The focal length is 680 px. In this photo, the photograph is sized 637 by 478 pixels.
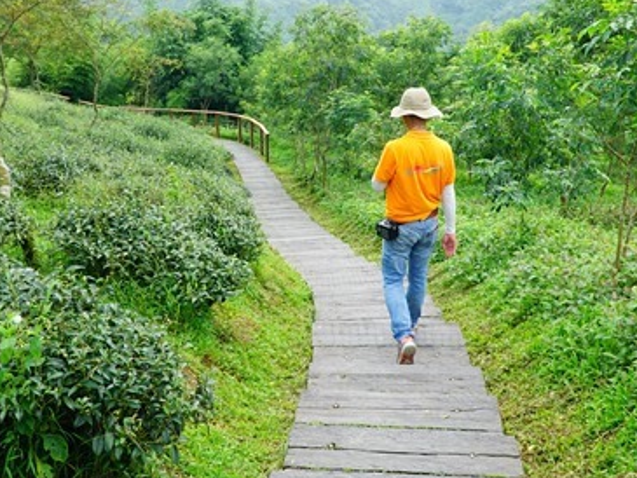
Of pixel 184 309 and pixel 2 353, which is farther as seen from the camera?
pixel 184 309

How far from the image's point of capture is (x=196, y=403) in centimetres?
285

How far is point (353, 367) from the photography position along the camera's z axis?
4687 millimetres

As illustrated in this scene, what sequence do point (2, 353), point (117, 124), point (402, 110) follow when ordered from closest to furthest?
point (2, 353)
point (402, 110)
point (117, 124)

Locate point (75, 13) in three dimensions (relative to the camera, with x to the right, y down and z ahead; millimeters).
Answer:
(-5396, -5039, 14498)

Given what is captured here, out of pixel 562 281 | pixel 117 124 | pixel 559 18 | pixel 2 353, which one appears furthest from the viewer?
pixel 117 124

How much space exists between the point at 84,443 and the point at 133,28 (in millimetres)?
17233

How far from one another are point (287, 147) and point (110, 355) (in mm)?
20064

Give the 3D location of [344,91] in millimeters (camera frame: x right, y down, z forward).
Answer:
(475, -2785, 12838)

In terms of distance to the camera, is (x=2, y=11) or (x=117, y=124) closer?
(x=2, y=11)

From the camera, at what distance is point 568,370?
4.21 metres

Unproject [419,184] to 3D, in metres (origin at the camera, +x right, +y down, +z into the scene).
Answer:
(0.66, -0.36, 4.55)

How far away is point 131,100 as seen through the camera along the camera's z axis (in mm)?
32848

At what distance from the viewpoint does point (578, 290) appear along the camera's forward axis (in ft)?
17.2

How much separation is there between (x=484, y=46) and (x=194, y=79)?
2621 cm

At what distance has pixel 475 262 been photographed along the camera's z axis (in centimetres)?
683

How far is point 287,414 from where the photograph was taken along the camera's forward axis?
4.18 metres

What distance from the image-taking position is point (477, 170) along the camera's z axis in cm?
692

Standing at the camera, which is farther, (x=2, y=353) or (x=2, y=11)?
(x=2, y=11)

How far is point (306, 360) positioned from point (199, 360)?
3.22 ft

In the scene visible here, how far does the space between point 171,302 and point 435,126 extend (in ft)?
23.9

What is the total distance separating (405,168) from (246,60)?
102 ft

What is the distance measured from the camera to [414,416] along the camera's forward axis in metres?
3.92
